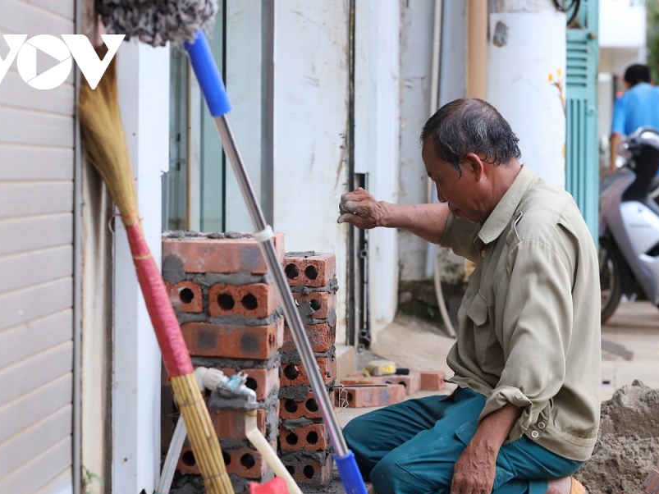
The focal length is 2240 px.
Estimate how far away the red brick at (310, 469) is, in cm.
765.2
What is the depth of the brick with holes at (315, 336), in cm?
779.7
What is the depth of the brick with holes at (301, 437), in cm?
764.1
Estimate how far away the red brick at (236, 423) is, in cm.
606.2
